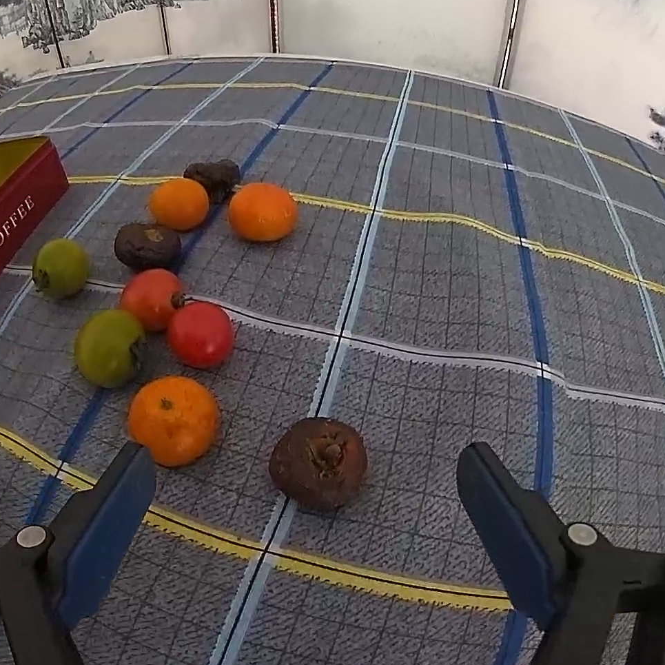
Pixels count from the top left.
(1) How wide do my fingers need to spread to hold the dark brown fruit near (318, 462)? Roughly is fine.
Solution: It's about 4 cm across.
(2) What is the depth value of the dark wrinkled fruit near (219, 176)? Roughly is fine.
Solution: The camera is 26 cm from the dark wrinkled fruit near (219, 176).
